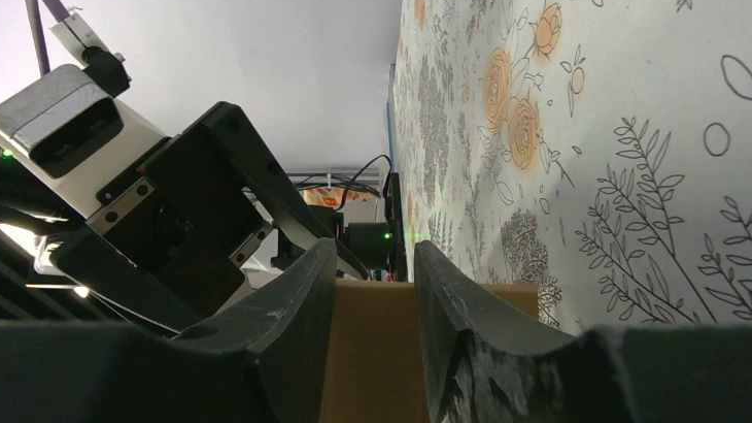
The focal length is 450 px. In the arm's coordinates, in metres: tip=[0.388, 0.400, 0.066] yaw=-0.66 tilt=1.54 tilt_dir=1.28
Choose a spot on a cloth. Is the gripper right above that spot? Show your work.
Cloth: at (602, 108)
Where the gripper would land: (546, 245)
Offset right in the picture ~ 0.046 m
Offset up in the picture ~ 0.028 m
Picture right, in the arm's axes = (cos(yaw), sin(yaw)) = (cos(-0.66), sin(-0.66)) = (0.790, -0.613)
Picture up, in the arm's axes = (-sin(yaw), cos(yaw)) = (0.613, 0.790)
Move = offset right * picture right + offset up * picture up = 0.046 * (0.790, -0.613) + 0.028 * (0.613, 0.790) = (0.054, -0.006) m
Target = tip + move = (0.388, 0.400) + (0.054, -0.006) = (0.442, 0.394) m
Distance to move = sqrt(0.054**2 + (-0.006)**2) = 0.054 m
Lined up (within 0.02 m)? 0.054 >= 0.02, so no
